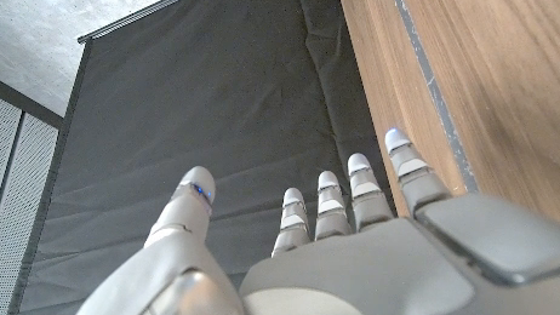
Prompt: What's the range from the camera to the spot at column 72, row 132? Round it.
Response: 0.72 m.

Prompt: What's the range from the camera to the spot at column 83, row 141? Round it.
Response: 0.70 m.

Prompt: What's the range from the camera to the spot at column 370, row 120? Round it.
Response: 0.54 m.

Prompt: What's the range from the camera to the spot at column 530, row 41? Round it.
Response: 0.15 m.

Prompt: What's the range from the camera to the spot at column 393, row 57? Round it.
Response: 0.38 m.

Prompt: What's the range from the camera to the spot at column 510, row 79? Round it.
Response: 0.17 m.

